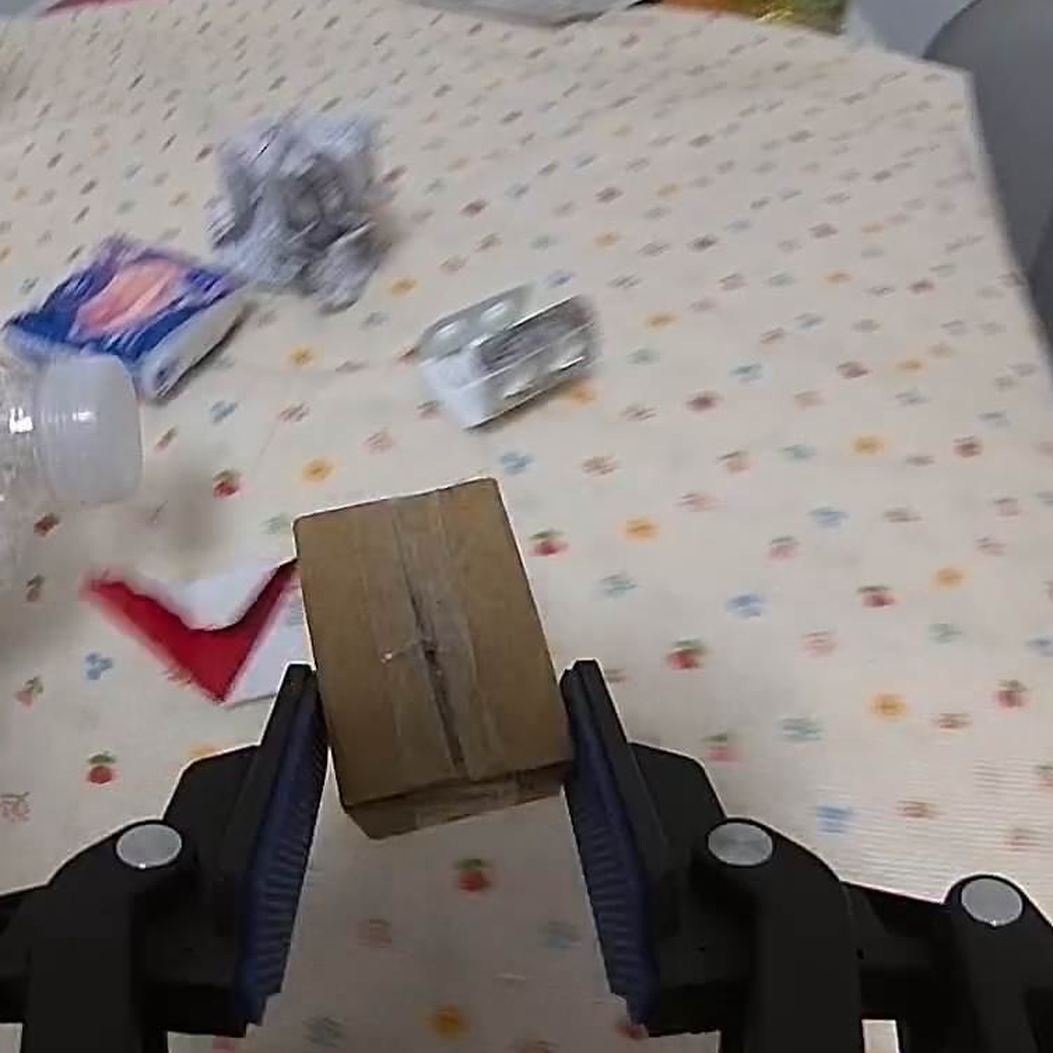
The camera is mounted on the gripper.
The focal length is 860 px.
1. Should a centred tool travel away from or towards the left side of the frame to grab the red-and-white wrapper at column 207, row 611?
towards
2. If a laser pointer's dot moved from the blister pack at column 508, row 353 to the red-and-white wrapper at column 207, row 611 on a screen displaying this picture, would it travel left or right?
left
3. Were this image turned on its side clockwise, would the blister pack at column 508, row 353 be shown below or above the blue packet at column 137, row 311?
below
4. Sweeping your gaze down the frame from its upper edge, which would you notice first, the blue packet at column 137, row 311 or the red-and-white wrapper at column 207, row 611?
the blue packet
